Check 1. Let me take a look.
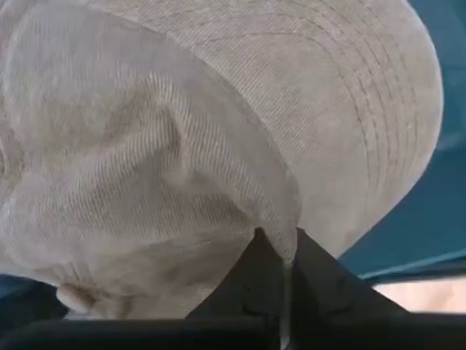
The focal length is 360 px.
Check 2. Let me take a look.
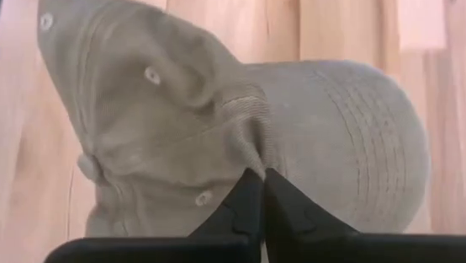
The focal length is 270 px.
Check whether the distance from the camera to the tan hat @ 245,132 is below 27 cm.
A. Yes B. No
A.
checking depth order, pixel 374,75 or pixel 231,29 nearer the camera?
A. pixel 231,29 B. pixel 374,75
B.
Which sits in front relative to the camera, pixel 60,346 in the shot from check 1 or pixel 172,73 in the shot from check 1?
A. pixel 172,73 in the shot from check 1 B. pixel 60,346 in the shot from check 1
B.
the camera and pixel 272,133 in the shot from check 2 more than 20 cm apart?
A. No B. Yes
A.
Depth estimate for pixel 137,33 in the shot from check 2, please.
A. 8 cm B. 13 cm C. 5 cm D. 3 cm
B.
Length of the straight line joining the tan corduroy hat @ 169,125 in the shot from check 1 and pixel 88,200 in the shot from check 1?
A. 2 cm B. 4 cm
B.
